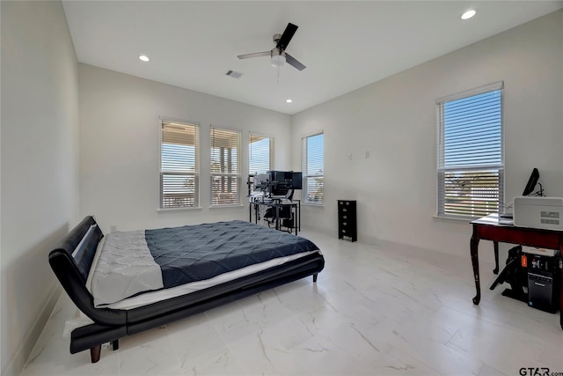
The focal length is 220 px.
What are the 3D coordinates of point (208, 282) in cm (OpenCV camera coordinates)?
(-61, 79, 186)

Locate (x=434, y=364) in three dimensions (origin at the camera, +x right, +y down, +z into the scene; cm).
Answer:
(98, 114, 143)

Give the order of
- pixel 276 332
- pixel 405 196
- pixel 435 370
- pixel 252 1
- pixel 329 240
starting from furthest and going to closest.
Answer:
pixel 329 240, pixel 405 196, pixel 252 1, pixel 276 332, pixel 435 370

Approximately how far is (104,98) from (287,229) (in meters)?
4.50

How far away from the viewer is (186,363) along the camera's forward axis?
57.6 inches

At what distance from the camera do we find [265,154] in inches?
230

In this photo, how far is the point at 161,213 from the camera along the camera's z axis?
14.3ft

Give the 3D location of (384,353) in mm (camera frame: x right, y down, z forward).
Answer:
(716, 1145, 1537)

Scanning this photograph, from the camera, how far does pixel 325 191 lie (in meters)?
5.34

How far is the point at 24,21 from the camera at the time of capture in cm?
159

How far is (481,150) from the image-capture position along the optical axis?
3.04 meters

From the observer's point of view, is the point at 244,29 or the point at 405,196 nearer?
the point at 244,29

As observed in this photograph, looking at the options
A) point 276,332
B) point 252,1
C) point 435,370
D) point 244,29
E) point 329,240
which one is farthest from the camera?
point 329,240

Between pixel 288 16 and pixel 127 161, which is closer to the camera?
pixel 288 16

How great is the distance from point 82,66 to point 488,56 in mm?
6051

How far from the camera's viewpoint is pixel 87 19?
265cm

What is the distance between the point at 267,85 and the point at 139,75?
234 centimetres

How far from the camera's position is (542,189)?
8.36ft

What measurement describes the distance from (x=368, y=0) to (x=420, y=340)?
3.20 meters

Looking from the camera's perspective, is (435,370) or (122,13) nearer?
(435,370)

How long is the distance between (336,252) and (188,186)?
10.7ft

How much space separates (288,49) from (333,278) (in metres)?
3.24

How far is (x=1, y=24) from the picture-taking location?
128cm
